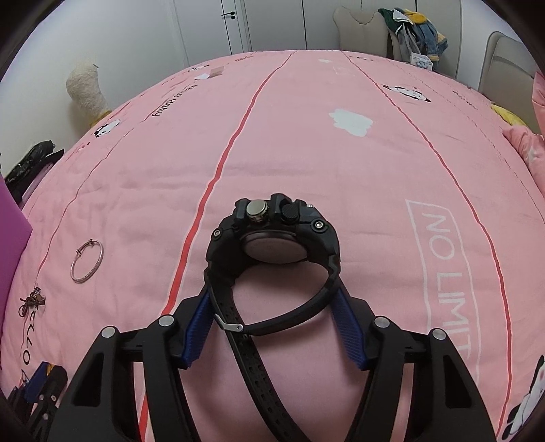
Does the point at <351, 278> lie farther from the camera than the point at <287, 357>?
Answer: Yes
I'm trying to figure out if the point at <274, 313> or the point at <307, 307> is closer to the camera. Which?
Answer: The point at <307, 307>
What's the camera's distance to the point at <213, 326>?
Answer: 10.4 cm
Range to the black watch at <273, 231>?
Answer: 9.4 cm
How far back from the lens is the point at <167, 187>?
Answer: 17.9 cm
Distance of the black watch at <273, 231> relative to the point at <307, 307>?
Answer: 3.7 cm
